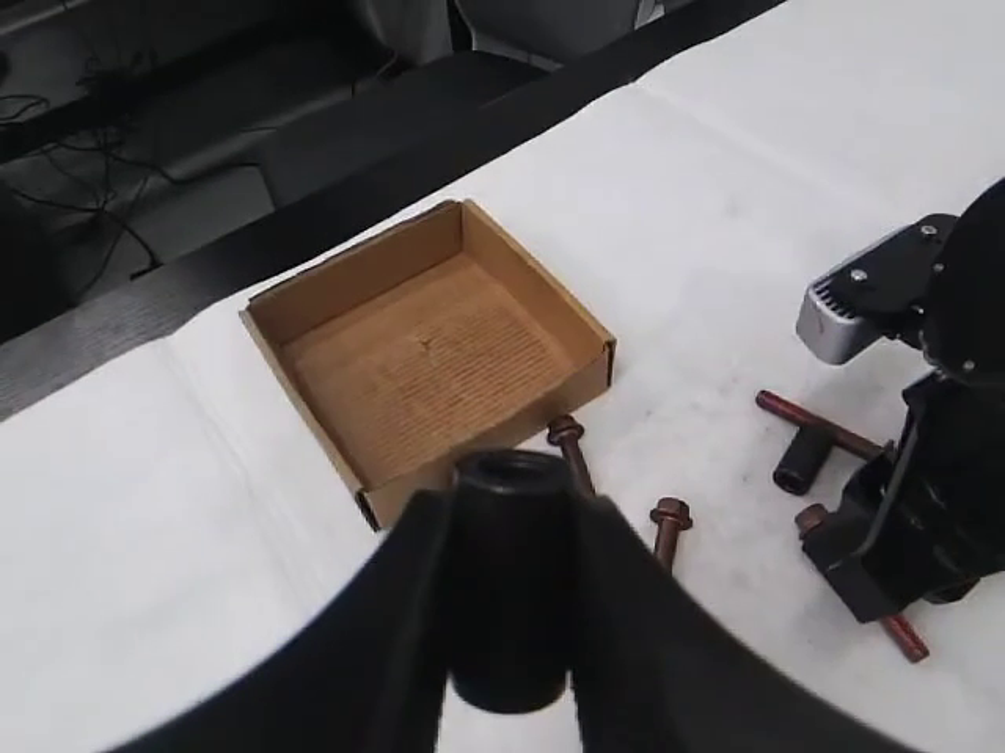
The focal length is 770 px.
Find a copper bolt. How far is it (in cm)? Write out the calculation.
Location: (671, 513)
Endpoints: (669, 497), (674, 558)
Span in pixels = sqrt((674 - 669)**2 + (558 - 497)**2) = 61 px
True span ~ 2.8 cm
Depth = focal length * true span / span in pixels = 770 * 2.8 / 61 = 35.3 cm
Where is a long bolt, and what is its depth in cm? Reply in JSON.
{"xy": [567, 430], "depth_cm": 40.0}
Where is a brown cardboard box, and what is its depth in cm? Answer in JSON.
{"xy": [427, 345], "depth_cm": 46.1}
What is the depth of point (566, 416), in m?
0.405
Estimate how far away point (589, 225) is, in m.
0.519
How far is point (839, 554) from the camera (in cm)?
31.7
